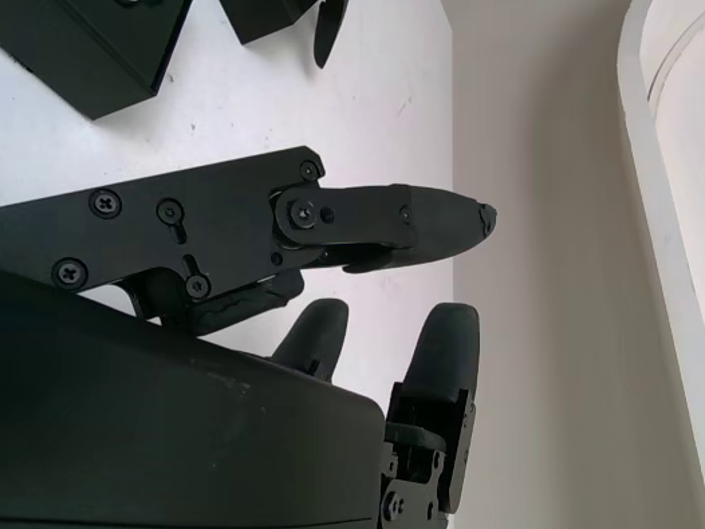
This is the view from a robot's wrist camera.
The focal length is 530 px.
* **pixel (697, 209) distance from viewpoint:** 70.7 cm
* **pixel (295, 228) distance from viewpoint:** 9.0 cm
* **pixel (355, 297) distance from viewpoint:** 41.5 cm
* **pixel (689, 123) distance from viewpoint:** 77.0 cm
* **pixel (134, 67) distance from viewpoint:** 19.2 cm
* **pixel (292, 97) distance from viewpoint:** 37.4 cm
